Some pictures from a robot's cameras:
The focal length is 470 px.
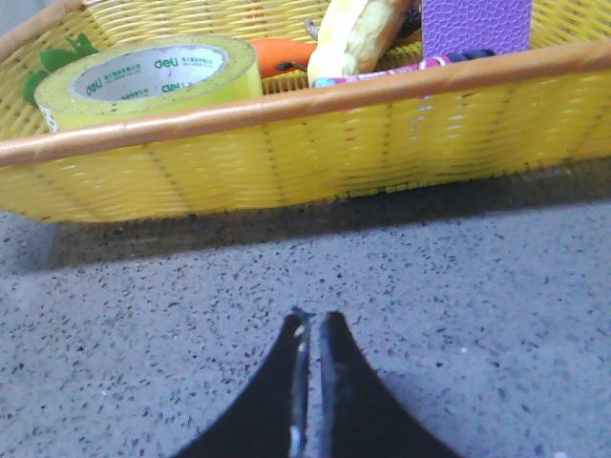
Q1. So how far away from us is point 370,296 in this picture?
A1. Approx. 7.1 inches.

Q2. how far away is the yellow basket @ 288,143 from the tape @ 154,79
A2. Approx. 6.0 inches.

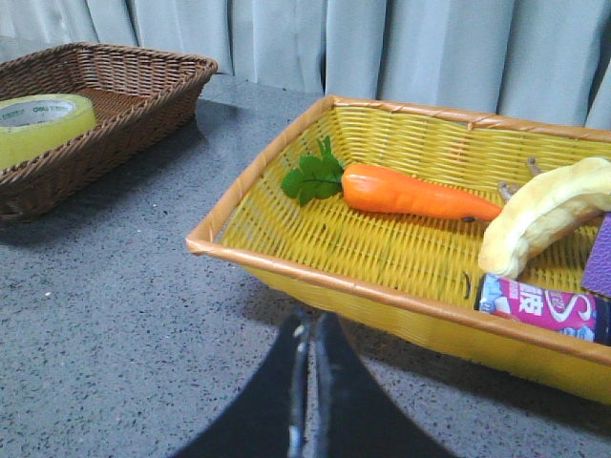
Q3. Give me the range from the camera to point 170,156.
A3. Approx. 20.5 inches.

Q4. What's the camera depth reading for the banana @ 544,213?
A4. Approx. 13.5 inches.

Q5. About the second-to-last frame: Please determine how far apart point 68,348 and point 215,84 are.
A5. Approx. 5.0 inches.

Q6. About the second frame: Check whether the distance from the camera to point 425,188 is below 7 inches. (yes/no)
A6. No.

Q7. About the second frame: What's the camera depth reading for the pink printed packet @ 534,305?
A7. Approx. 10.7 inches.

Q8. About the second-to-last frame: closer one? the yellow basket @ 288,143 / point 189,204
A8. The yellow basket @ 288,143.

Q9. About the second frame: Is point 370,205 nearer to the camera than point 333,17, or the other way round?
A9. Point 370,205.

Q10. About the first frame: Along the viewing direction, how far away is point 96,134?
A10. Approx. 6.4 inches.

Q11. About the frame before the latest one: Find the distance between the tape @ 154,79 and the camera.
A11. Approx. 11.4 inches.

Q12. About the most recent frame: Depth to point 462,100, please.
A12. Approx. 24.6 inches.

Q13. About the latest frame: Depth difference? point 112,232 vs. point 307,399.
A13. Approx. 12.4 inches.

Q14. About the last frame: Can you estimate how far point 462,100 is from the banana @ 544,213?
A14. Approx. 12.7 inches.

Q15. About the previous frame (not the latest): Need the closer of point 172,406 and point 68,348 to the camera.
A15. Point 172,406.

